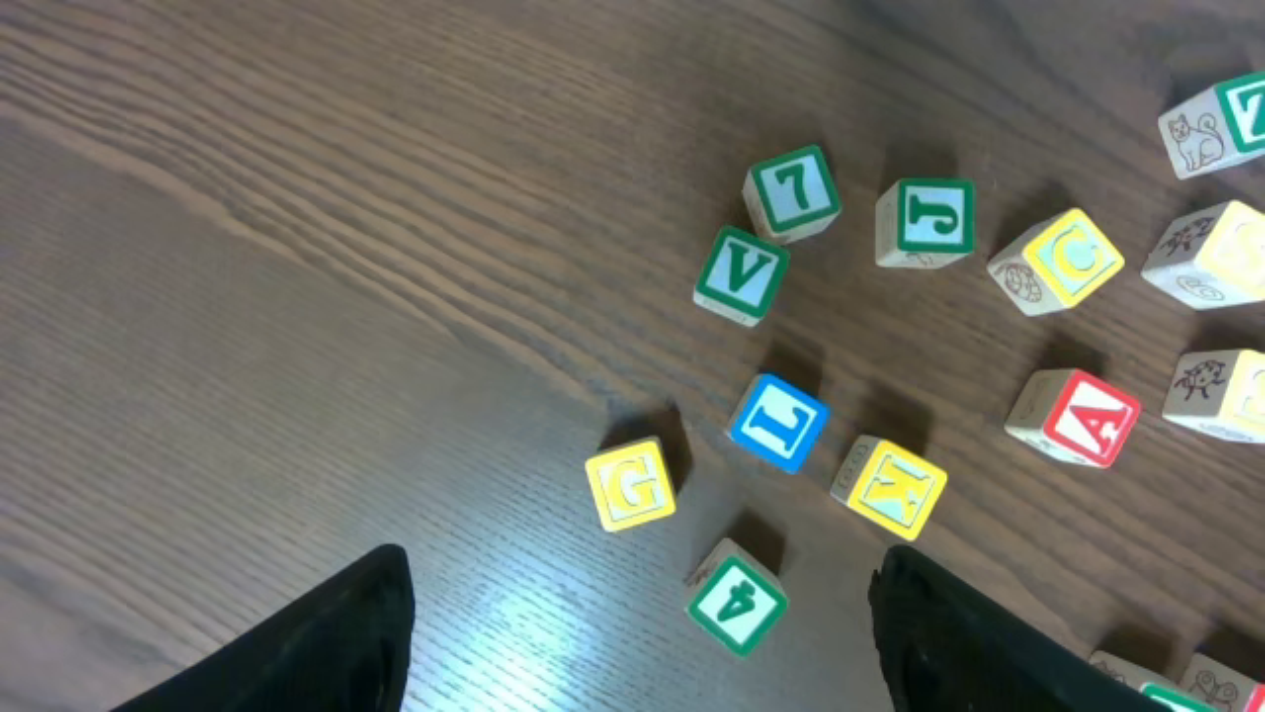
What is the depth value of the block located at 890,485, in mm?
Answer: 249
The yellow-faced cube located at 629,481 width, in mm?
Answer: 31
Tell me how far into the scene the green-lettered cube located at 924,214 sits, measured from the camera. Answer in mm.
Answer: 254
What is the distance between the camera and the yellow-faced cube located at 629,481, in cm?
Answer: 25.5
